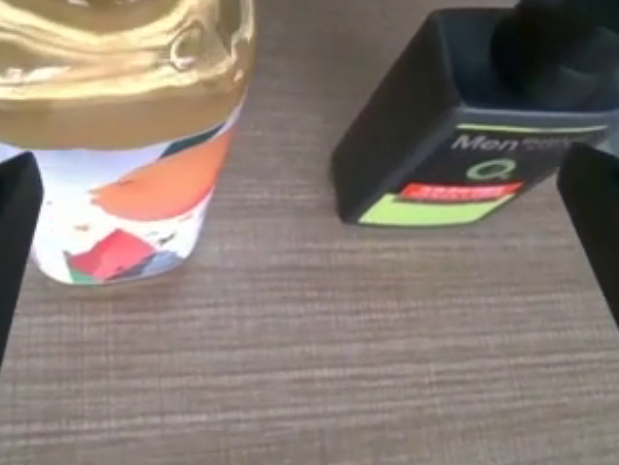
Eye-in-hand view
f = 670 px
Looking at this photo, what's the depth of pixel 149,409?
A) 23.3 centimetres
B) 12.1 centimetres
A

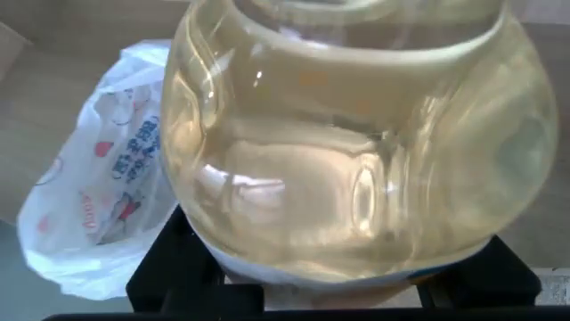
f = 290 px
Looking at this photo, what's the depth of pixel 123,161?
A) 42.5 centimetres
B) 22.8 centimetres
A

